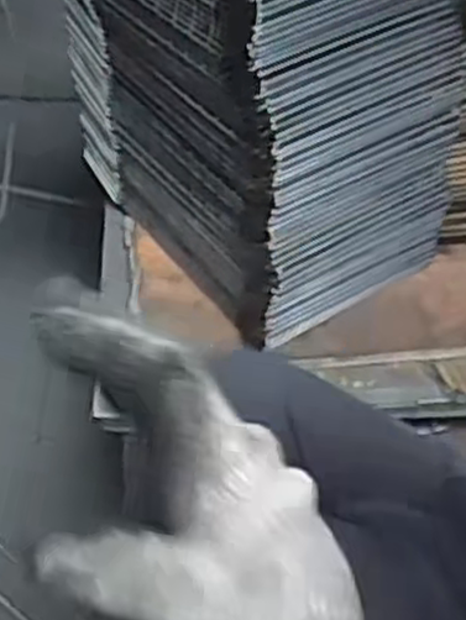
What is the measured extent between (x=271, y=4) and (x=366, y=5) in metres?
0.086

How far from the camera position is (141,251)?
2.680ft

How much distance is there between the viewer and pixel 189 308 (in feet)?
2.486

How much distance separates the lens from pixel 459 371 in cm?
73.5

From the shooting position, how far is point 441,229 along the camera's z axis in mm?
780

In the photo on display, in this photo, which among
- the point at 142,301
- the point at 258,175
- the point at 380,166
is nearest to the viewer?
the point at 258,175

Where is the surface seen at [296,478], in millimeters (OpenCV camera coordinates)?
(25, 66, 366)

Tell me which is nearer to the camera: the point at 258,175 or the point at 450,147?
the point at 258,175

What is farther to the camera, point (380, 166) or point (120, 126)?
point (120, 126)

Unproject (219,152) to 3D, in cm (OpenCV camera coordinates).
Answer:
(-1.0, -11.2, 65.2)

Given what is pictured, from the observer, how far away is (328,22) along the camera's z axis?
0.585m

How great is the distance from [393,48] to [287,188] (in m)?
0.125

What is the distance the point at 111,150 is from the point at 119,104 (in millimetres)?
58

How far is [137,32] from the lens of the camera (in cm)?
66.3

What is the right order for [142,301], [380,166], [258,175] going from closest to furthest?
[258,175]
[380,166]
[142,301]

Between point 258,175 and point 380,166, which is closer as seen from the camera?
point 258,175

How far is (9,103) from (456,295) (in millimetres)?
1175

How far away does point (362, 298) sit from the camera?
771 millimetres

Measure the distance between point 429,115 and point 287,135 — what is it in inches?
5.55

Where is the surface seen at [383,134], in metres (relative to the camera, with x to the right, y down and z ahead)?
(0.109, -0.127, 0.657)

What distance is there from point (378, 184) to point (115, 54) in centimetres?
23.0

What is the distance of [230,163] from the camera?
0.645 m

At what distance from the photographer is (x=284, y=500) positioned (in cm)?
34.5
